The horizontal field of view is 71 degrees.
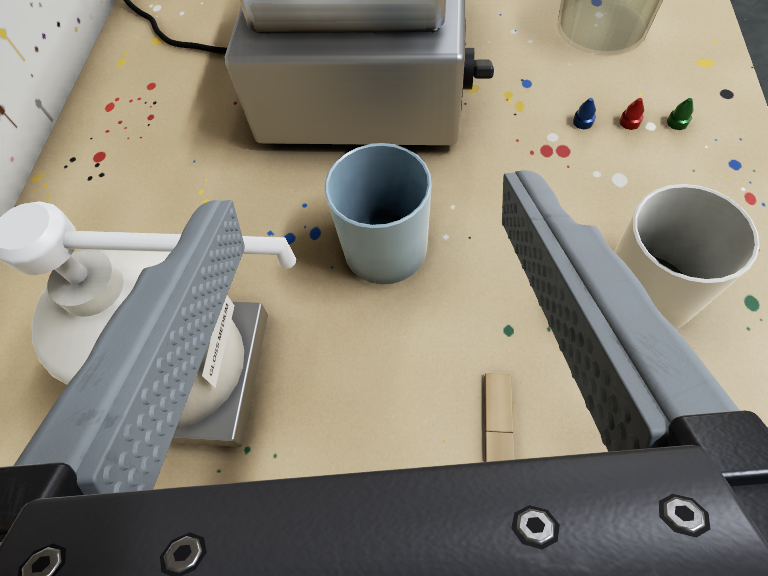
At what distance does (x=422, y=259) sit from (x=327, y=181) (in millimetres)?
99

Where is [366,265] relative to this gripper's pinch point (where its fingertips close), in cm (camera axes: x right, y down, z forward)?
(-0.8, 0.7, 22.6)

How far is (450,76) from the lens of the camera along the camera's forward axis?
1.309 feet

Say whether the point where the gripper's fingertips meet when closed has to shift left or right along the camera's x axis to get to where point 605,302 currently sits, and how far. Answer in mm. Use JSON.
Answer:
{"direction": "right", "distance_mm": 46}

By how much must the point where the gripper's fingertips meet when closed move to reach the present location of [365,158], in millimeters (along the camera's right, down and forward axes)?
(-9, -69, 219)

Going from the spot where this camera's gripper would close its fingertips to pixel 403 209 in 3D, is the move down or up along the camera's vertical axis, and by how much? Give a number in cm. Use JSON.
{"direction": "up", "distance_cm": 3.9}

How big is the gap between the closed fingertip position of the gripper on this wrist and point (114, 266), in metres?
0.170

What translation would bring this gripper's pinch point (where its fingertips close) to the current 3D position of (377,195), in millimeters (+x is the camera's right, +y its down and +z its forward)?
(-1, -49, 256)

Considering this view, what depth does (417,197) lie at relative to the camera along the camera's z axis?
15.83 inches

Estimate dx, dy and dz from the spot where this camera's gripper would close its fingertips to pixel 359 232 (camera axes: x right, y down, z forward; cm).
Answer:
(-1.2, -1.3, 18.6)

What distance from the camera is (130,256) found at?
0.293m

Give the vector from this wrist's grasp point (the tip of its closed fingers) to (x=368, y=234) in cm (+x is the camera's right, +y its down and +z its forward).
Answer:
(-0.6, -1.1, 18.6)

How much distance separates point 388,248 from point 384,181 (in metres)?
0.067

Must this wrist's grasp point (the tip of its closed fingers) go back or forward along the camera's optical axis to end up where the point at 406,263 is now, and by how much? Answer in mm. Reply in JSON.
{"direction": "forward", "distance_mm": 229}

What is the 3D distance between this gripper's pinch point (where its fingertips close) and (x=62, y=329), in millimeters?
197

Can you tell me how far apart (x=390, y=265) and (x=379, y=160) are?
7.6 centimetres

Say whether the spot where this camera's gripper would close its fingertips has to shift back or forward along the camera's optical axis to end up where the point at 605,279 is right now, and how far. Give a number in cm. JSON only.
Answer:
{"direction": "back", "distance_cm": 5.8}

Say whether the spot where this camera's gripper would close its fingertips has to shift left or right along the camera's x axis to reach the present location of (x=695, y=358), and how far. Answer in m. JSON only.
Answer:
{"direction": "right", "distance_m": 0.055}

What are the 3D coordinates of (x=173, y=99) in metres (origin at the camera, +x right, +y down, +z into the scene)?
(-0.206, -0.185, 0.530)

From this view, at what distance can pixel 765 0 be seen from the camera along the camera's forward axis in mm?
1816
